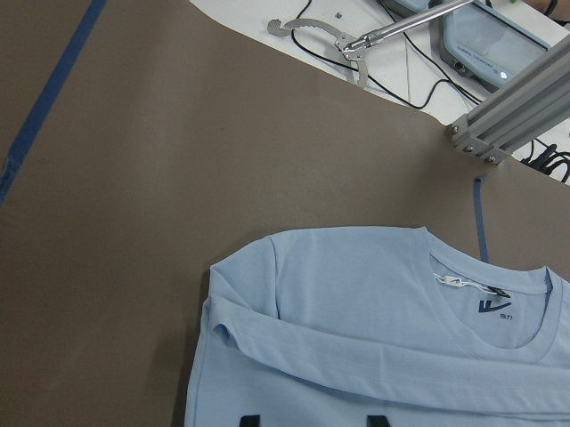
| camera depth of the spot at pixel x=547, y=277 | 43.2 centimetres |
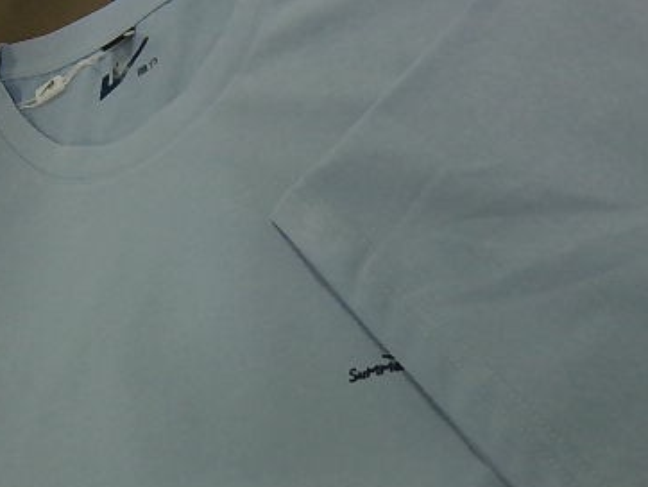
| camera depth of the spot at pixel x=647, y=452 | 25.5 centimetres |
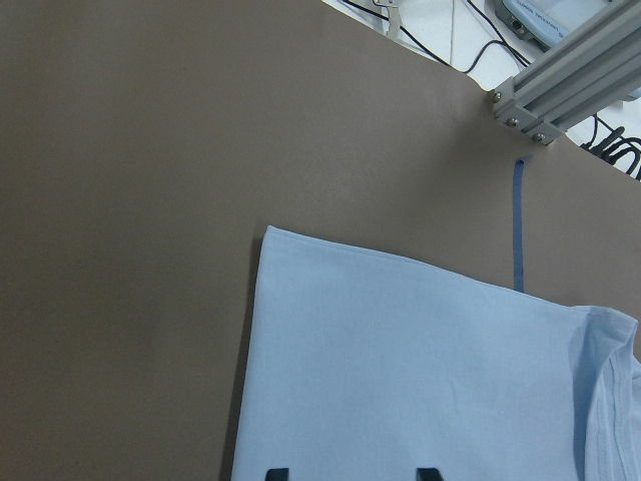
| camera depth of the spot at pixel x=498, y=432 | 30.4 centimetres |
